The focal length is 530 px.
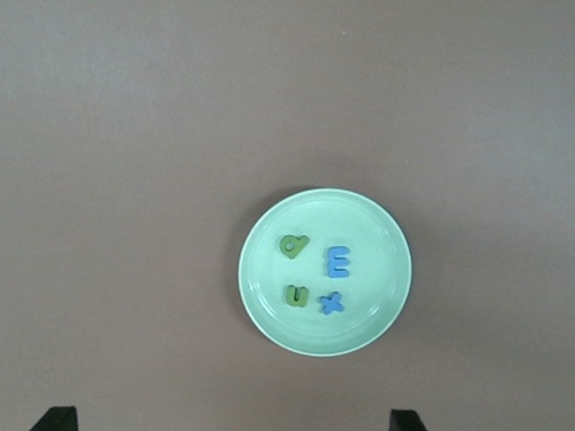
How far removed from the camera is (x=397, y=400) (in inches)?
26.32

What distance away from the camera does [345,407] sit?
66.5 centimetres

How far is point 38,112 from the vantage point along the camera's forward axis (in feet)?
1.915

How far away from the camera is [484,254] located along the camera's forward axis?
649 millimetres

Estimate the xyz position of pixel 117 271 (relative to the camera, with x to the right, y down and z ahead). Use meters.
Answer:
(-0.203, 0.067, 0.618)

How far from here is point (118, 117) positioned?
592 millimetres

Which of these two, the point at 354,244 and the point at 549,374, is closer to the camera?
the point at 354,244

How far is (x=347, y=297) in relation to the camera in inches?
25.09

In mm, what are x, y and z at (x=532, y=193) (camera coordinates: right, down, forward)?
(292, -25, 642)

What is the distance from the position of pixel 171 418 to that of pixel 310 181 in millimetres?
344

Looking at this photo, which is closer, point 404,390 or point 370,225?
point 370,225

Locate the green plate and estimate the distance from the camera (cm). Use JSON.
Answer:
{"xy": [378, 241], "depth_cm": 62.9}

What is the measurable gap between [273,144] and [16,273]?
340mm

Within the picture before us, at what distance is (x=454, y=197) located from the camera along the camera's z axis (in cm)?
63.5

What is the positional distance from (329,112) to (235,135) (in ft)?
0.361

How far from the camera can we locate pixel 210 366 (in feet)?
2.112

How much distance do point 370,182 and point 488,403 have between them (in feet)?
1.081
